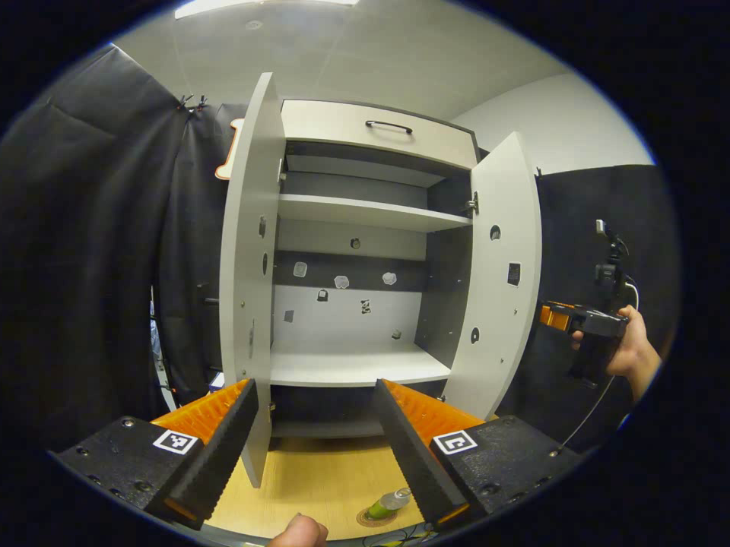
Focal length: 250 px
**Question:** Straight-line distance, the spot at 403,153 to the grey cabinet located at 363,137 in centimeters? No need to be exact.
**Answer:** 10 cm

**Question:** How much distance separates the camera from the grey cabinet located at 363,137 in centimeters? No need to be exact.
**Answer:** 47 cm

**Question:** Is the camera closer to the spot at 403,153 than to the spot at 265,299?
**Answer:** No

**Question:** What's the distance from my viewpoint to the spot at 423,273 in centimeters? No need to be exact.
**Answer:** 81 cm

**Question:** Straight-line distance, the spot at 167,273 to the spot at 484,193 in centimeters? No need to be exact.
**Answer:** 98 cm

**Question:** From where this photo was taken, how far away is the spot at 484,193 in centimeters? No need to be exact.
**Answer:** 51 cm

